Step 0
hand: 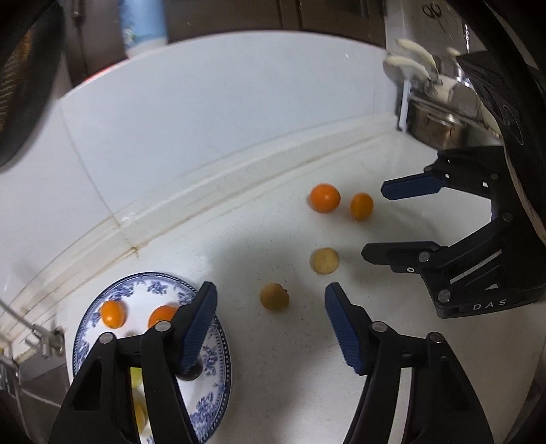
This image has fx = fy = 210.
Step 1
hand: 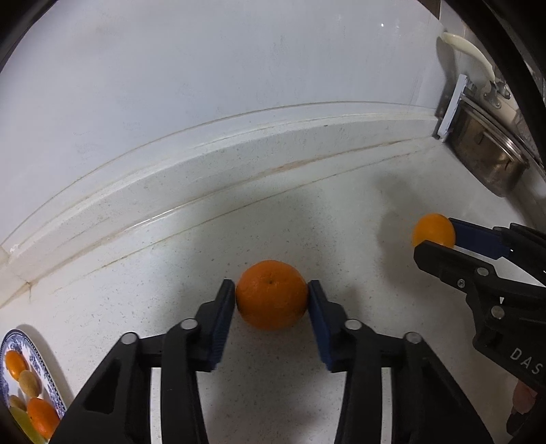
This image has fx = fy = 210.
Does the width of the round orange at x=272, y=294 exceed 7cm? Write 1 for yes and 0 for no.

0

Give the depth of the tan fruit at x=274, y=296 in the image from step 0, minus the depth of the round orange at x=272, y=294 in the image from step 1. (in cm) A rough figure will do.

8cm

